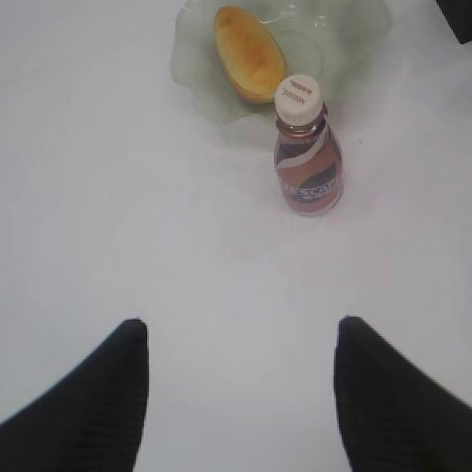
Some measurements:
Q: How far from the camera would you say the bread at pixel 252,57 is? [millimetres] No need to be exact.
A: 475
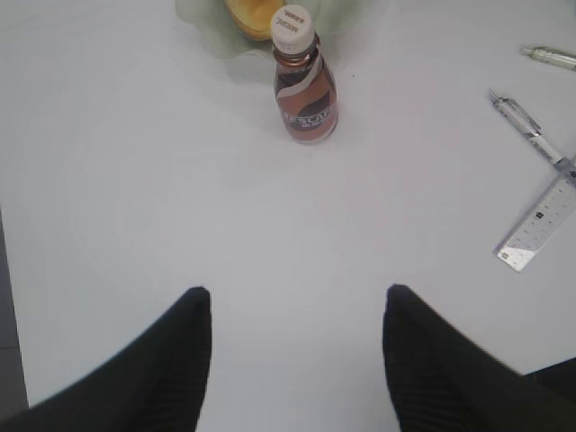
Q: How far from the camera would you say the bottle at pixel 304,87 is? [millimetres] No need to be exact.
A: 373
